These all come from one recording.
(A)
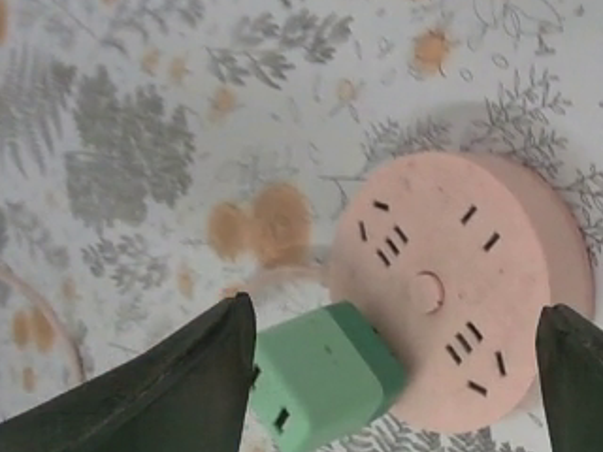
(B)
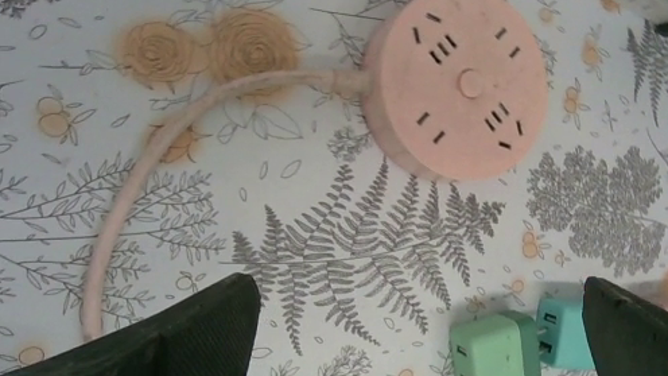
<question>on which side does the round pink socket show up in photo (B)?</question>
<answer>right</answer>
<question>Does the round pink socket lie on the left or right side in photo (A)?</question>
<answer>right</answer>
